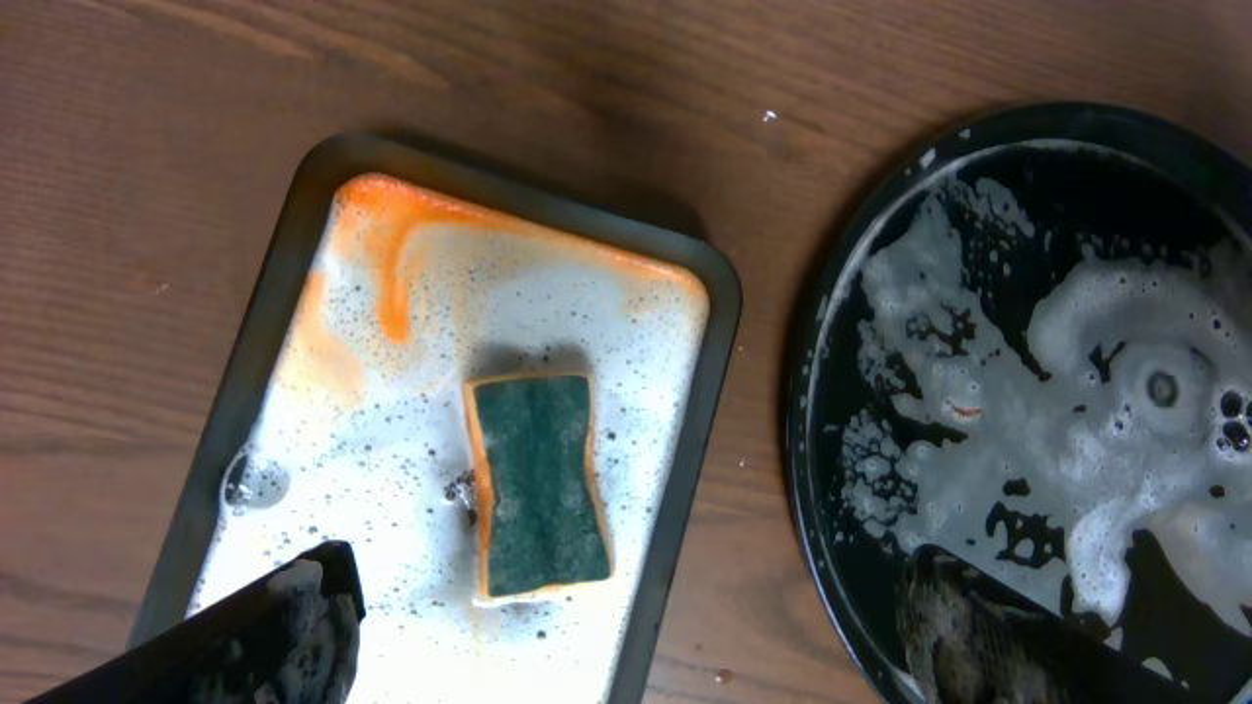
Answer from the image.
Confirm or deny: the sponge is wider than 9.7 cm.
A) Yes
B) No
B
